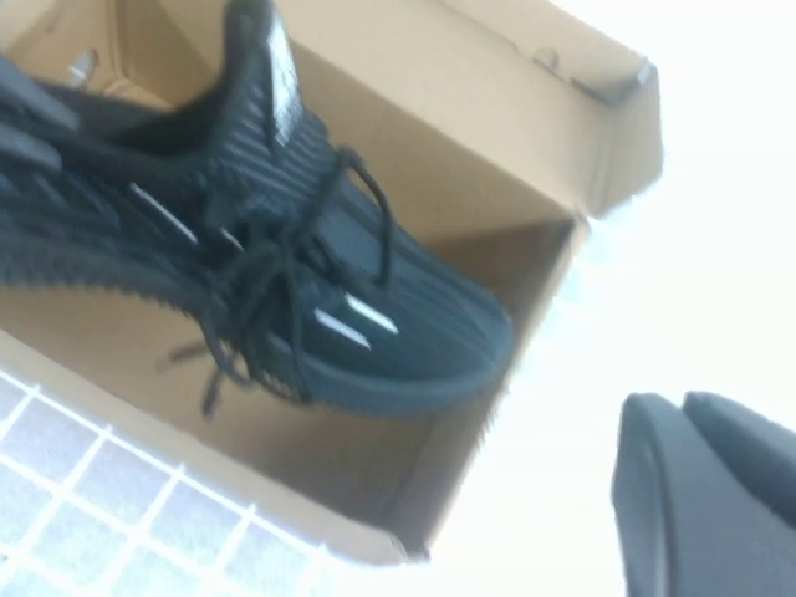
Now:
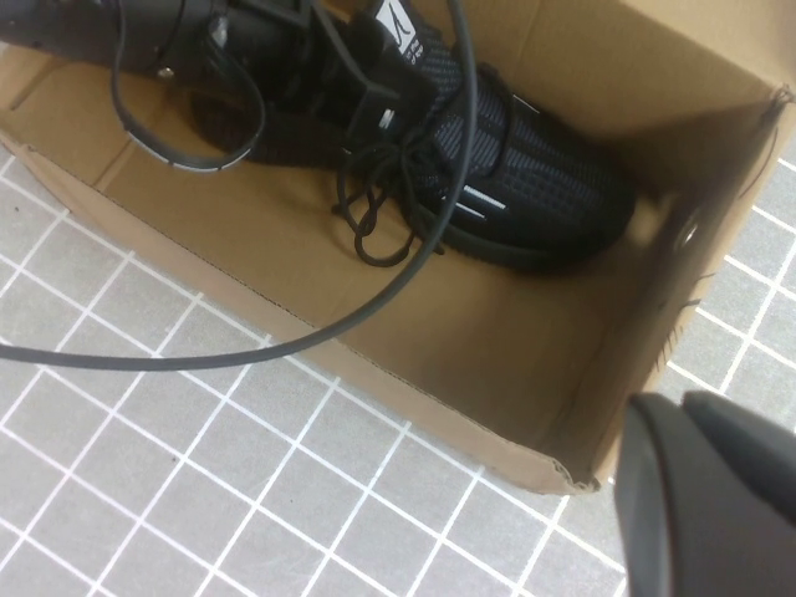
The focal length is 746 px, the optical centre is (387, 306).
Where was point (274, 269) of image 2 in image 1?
[117, 357]
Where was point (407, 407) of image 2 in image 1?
[251, 491]
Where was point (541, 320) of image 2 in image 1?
hidden
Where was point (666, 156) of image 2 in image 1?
[482, 257]
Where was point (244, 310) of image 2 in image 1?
[86, 402]
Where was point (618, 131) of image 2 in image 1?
[443, 234]
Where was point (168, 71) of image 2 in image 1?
moved
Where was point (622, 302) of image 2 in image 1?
hidden
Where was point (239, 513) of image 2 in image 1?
out of view
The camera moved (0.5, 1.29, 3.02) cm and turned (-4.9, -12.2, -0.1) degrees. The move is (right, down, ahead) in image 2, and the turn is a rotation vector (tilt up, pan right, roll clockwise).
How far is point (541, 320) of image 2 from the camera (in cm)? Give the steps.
Match in image 1: hidden, so can't triangulate
Estimated depth: about 44.9 cm
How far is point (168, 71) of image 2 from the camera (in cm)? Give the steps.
Match in image 1: it moved, so can't triangulate
Estimated depth: about 30.0 cm
